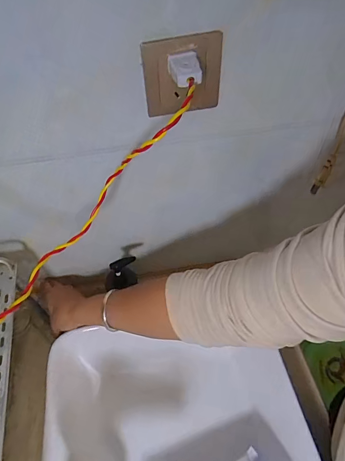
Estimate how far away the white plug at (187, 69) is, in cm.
34.8
